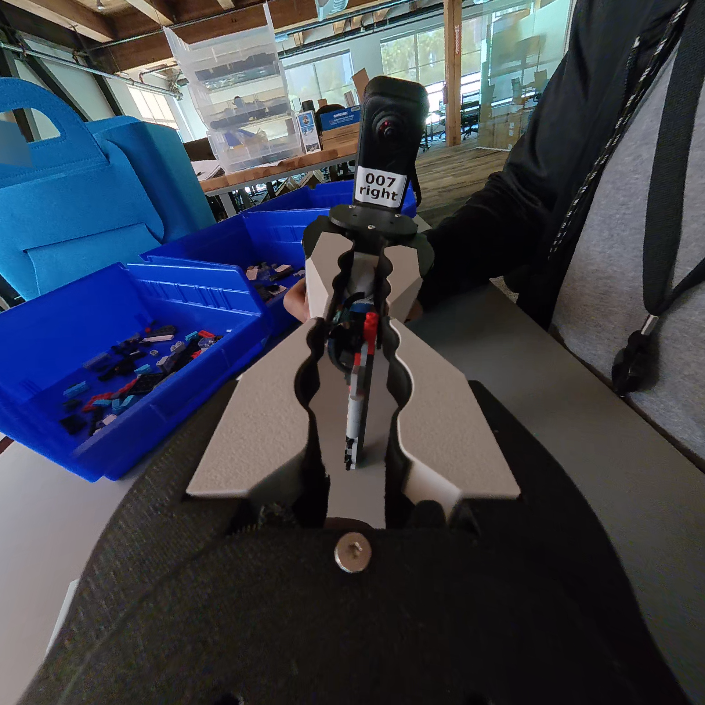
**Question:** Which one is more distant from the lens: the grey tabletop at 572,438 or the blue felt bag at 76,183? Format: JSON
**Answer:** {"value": "blue felt bag"}

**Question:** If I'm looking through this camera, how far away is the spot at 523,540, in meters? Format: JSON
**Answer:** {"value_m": 0.055}

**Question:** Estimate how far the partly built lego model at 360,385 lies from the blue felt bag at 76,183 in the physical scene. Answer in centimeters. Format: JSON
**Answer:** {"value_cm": 56.3}

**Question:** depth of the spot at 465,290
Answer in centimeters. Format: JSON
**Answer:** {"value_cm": 38.1}

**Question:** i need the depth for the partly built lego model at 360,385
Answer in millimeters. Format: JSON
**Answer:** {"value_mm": 156}

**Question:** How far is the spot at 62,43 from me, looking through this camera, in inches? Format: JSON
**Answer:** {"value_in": 185.6}

